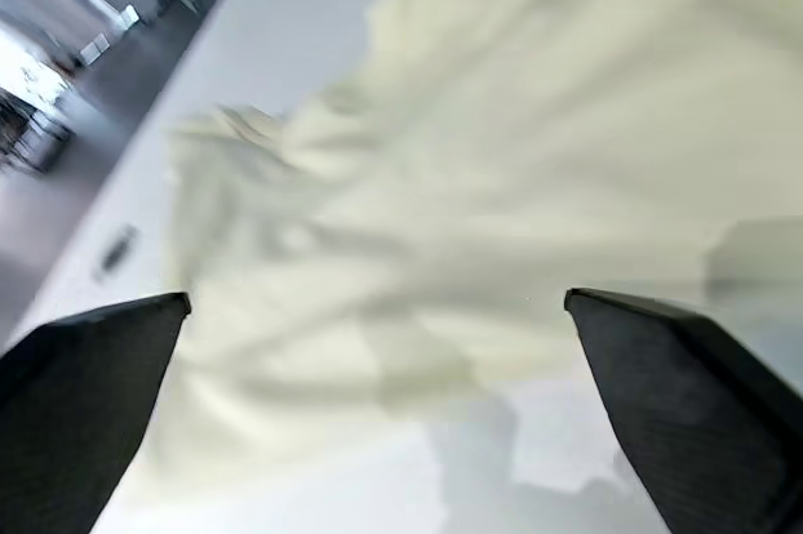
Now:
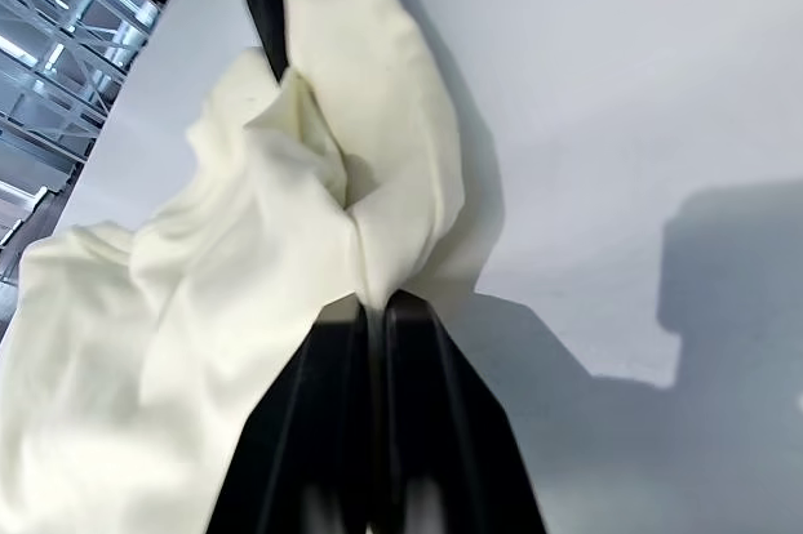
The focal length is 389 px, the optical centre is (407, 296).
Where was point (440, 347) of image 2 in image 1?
on the gripper
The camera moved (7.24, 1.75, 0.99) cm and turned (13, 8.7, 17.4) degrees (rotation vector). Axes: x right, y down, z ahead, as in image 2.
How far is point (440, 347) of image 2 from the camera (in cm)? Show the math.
Match in image 1: it moves with the camera, so can't triangulate
Depth ≈ 6.8 cm
